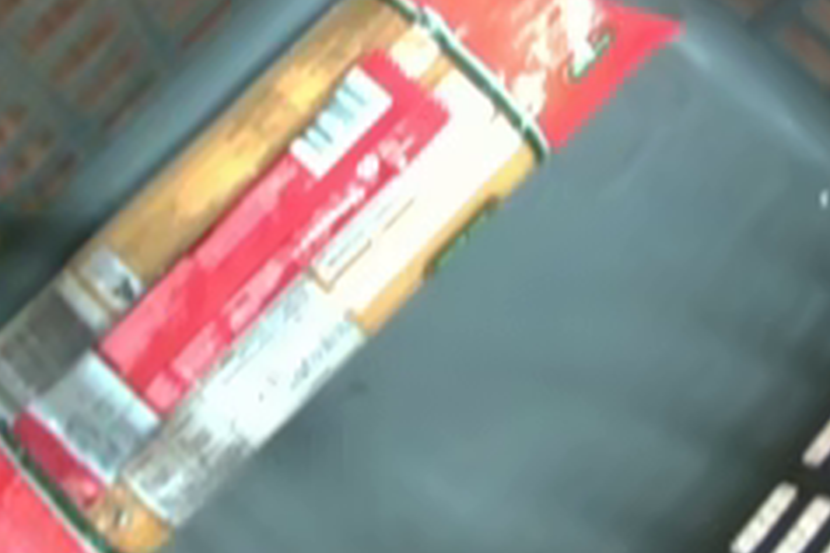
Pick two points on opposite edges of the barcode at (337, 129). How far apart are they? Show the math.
Actual span: about 3.2 cm
Edge pixels: (309, 167), (372, 83)
Span in the image = sqrt((372 - 309)^2 + (167 - 83)^2) = 105 px
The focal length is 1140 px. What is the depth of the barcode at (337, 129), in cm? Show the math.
Depth = focal length * actual span / span in the image = 1140 * 3.2 / 105 = 34.7 cm
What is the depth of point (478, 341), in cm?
37.6
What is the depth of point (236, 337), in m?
0.335
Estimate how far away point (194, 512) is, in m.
0.358
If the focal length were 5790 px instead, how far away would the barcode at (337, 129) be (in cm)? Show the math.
Depth = focal length * actual span / span in the image = 5790 * 3.2 / 105 = 176.5 cm
